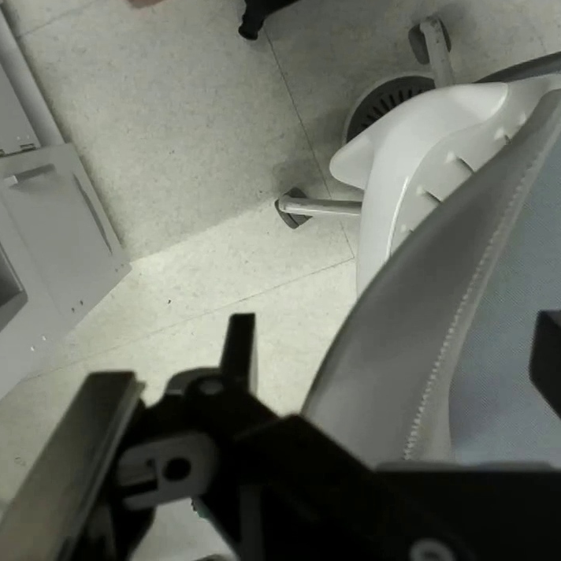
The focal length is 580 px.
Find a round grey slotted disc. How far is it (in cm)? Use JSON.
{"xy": [394, 91], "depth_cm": 104.0}
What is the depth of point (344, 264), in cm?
114.1
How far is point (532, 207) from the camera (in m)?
0.550
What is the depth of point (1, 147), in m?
0.816
